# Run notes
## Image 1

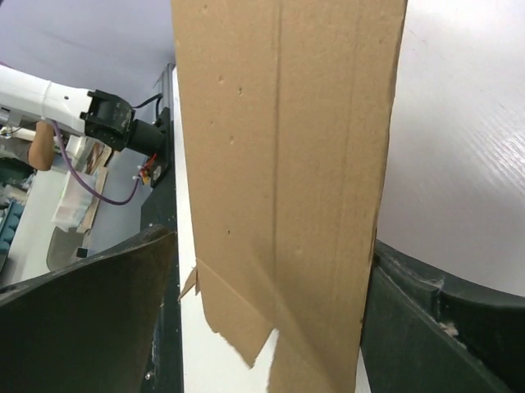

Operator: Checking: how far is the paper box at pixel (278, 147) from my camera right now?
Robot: about 105 mm
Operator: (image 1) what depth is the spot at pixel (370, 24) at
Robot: about 77 mm
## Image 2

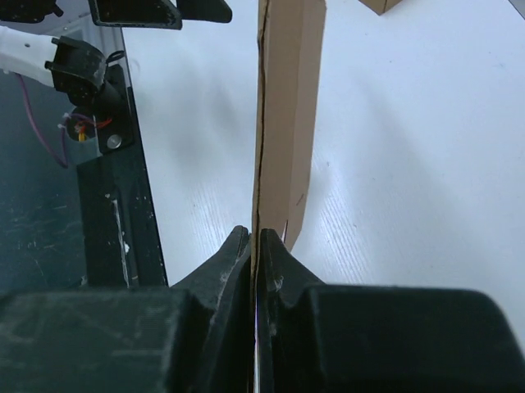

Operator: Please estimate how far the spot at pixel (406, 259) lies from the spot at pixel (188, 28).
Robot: about 610 mm
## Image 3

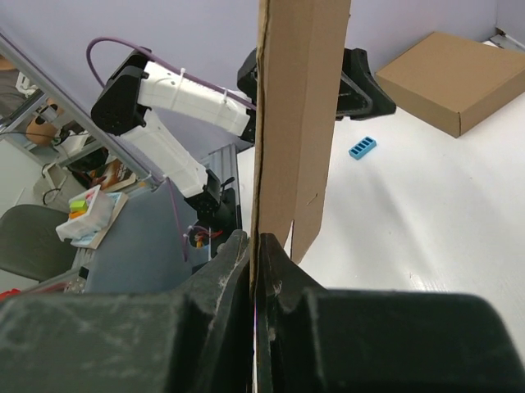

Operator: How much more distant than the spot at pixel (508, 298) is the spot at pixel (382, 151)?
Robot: about 261 mm
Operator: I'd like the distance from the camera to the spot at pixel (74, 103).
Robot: about 796 mm
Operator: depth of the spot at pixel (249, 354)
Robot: about 90 mm
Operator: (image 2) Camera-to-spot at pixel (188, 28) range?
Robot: about 673 mm
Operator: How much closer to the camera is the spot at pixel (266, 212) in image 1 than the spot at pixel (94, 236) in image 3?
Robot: 866 mm
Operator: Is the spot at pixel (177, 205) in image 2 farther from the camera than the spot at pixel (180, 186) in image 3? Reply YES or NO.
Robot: NO
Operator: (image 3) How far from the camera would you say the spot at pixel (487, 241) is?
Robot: about 509 mm
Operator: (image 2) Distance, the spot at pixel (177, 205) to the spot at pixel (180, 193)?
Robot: about 22 mm
